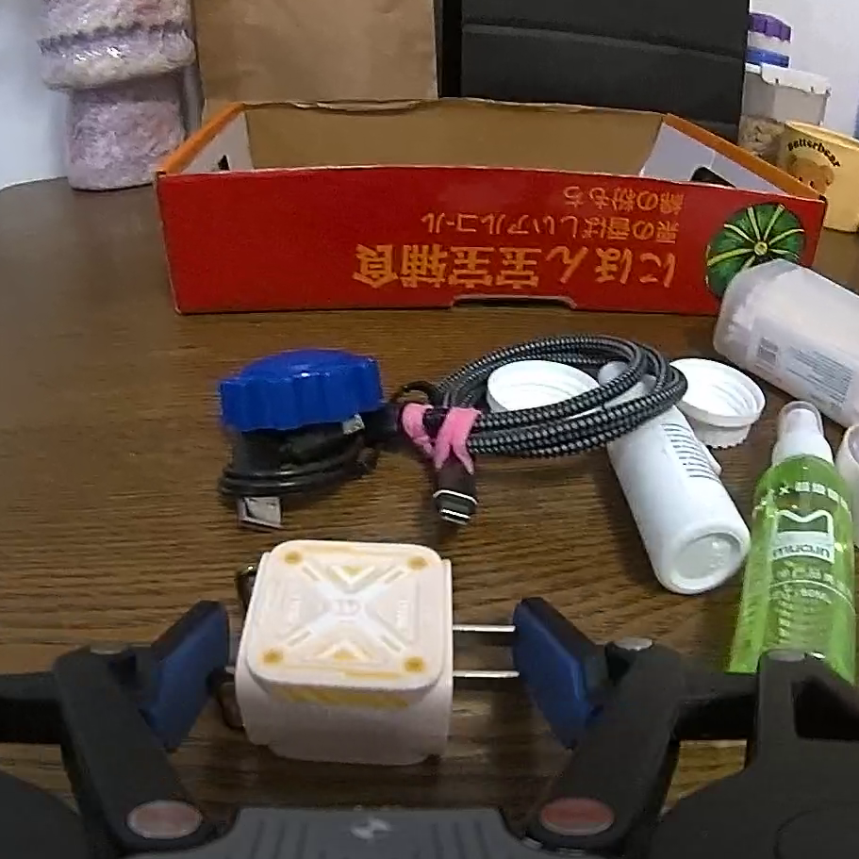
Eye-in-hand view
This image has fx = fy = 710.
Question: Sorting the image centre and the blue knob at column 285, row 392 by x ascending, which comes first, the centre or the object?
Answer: the object

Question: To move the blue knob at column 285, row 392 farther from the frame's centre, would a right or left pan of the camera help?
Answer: right

